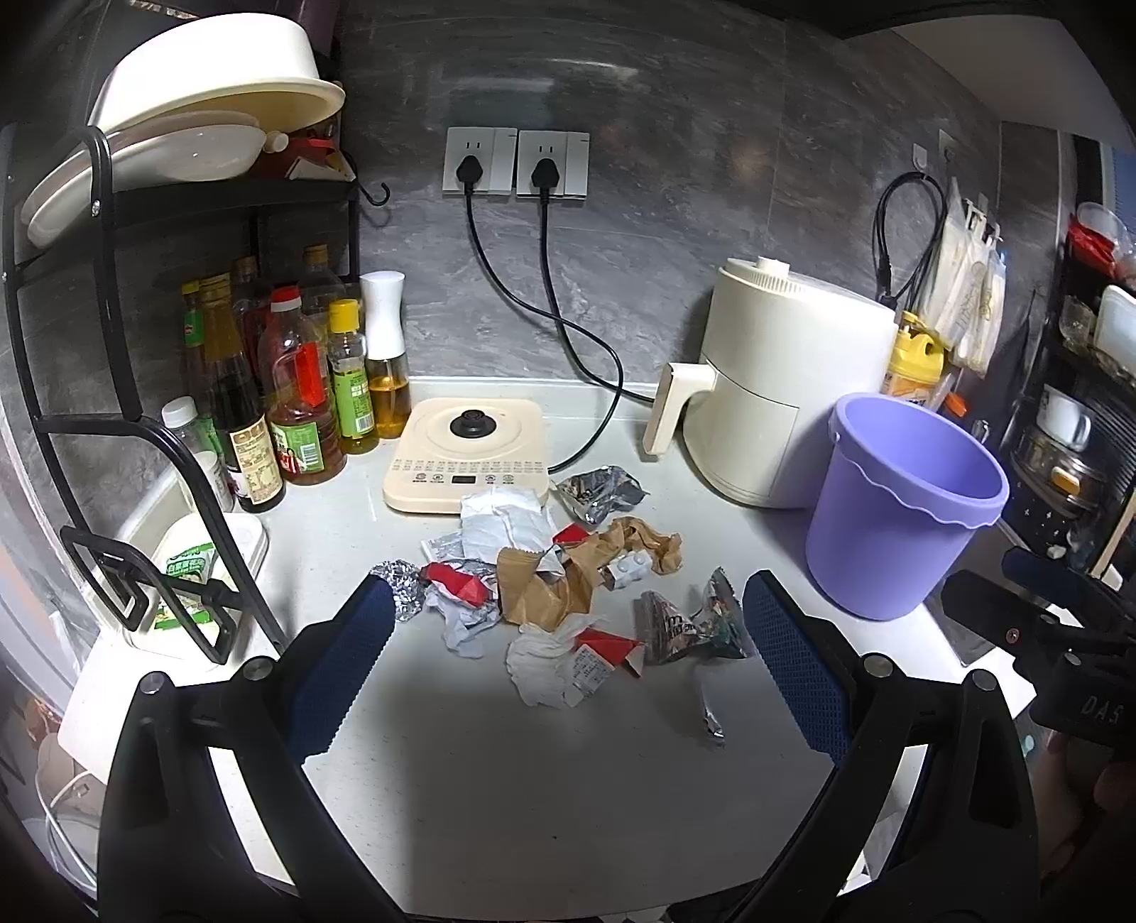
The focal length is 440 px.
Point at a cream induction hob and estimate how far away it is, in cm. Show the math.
Location: (464, 455)
Edge pixels: (395, 455), (546, 455)
Apparent size = 546 − 395 = 151 px
True size ≈ 16.8 cm
Depth = focal length × true size / apparent size = 440 × 16.8 / 151 = 49.0 cm
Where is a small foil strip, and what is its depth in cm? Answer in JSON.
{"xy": [711, 714], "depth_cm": 25.6}
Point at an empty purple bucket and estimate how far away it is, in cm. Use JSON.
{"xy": [902, 498], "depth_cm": 24.8}
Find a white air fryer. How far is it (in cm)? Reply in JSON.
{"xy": [782, 384], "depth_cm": 38.8}
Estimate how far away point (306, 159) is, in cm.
25.9
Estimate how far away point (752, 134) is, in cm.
42.7
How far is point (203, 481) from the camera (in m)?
0.169
